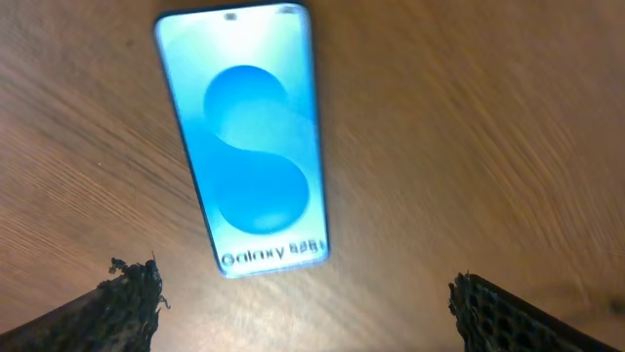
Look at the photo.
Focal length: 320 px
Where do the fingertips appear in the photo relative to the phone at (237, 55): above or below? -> below
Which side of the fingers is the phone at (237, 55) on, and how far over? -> 3.6 centimeters to the left
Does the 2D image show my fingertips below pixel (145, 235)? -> yes
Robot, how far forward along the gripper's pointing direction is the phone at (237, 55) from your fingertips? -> roughly 9.4 centimeters
